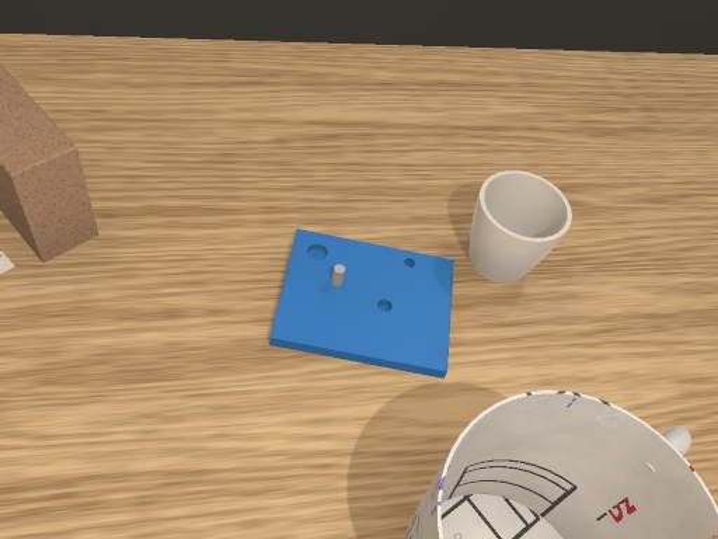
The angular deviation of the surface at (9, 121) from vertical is 90°.
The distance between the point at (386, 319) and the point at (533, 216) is 11.4 cm.
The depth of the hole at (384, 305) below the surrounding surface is 0.5 cm.
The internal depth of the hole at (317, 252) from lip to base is 0.4 cm.
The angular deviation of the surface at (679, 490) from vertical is 1°.
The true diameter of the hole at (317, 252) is 1.2 cm.
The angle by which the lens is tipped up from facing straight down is 38°.
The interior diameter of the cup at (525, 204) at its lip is 4.8 cm.
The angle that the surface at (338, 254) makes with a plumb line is 90°.
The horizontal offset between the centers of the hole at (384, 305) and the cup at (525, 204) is 8.7 cm.
